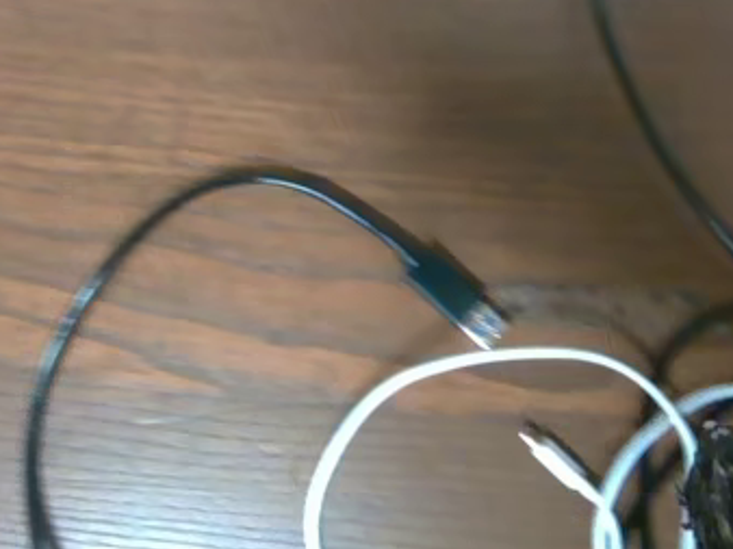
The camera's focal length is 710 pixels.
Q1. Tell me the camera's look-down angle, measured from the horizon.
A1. 83 degrees

